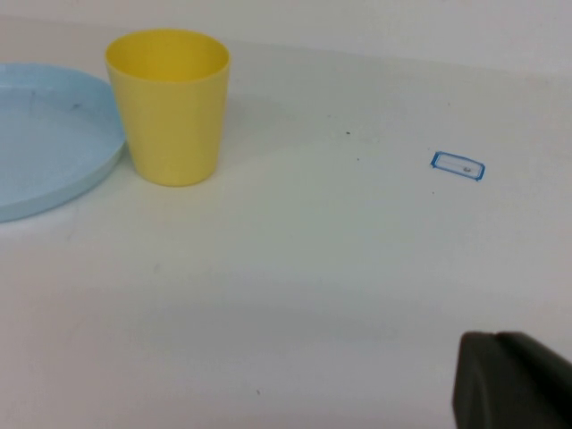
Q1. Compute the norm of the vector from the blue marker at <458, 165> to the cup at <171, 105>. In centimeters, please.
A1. 22.5 centimeters

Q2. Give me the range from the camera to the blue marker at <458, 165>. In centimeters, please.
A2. 41.8 centimeters

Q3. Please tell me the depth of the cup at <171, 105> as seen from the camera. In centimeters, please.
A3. 32.5 centimeters

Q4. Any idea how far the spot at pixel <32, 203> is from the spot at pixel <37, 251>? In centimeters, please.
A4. 3.3 centimeters

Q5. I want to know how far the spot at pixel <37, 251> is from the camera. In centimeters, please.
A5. 32.3 centimeters

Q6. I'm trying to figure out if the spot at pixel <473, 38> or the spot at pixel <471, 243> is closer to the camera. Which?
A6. the spot at pixel <471, 243>

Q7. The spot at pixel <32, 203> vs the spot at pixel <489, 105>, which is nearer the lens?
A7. the spot at pixel <32, 203>

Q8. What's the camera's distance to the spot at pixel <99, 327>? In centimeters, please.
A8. 28.8 centimeters

